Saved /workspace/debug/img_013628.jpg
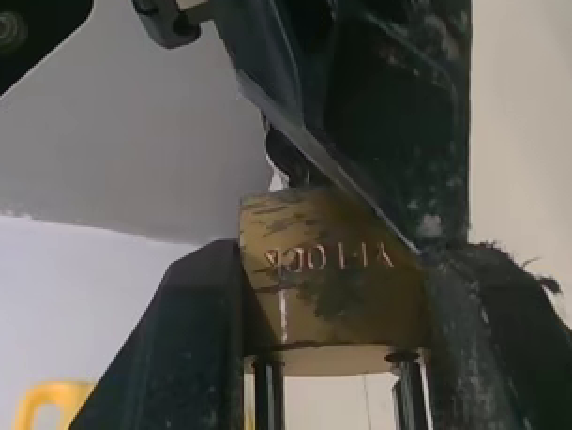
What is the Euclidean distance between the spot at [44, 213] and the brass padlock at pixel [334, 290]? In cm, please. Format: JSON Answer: {"result_cm": 87.2}
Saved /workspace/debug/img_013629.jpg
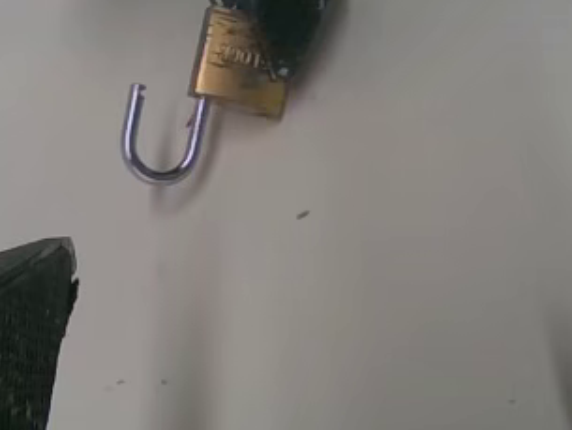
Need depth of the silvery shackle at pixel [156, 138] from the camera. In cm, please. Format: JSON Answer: {"result_cm": 19.1}
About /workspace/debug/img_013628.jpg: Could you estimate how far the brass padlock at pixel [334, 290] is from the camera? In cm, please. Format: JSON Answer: {"result_cm": 8.7}
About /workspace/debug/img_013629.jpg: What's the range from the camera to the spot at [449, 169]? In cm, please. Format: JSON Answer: {"result_cm": 15.6}
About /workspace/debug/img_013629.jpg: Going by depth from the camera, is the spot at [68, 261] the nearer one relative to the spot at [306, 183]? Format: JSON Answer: {"result": true}
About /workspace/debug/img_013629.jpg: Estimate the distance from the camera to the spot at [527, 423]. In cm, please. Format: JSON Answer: {"result_cm": 12.6}
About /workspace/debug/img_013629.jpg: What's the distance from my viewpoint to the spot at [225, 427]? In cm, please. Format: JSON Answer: {"result_cm": 14.8}
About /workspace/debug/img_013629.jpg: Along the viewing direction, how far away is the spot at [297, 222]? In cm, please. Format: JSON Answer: {"result_cm": 16.4}
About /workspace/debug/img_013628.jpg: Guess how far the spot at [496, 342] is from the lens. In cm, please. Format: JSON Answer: {"result_cm": 6.8}
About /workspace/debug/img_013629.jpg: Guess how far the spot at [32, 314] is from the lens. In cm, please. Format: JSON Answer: {"result_cm": 8.7}
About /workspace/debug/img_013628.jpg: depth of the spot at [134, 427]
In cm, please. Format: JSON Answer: {"result_cm": 6.4}
